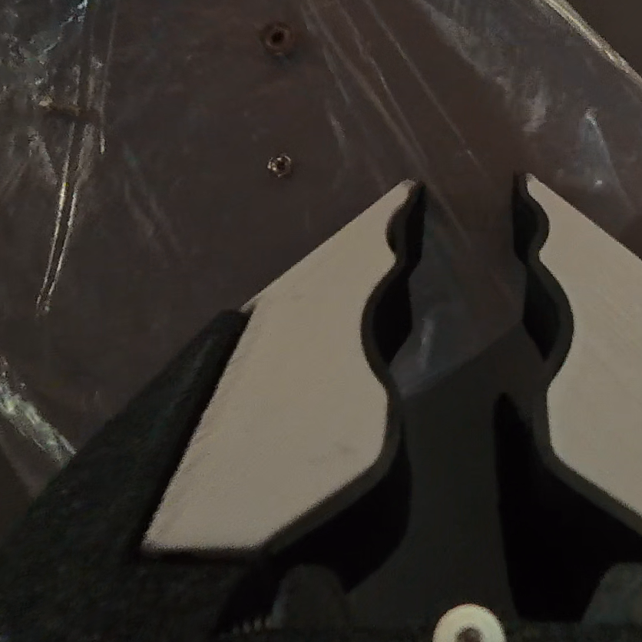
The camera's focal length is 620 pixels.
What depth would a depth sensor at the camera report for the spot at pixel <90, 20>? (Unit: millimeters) Roughly 183 mm.
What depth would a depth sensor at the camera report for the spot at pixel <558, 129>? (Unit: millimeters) Roughly 142 mm.
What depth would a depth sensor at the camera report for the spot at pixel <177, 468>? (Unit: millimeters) Roughly 79 mm.
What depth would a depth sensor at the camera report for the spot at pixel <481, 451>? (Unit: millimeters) Roughly 144 mm.
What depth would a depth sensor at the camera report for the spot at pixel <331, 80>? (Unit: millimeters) Roughly 161 mm.
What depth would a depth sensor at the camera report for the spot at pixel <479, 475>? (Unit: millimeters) Roughly 144 mm.
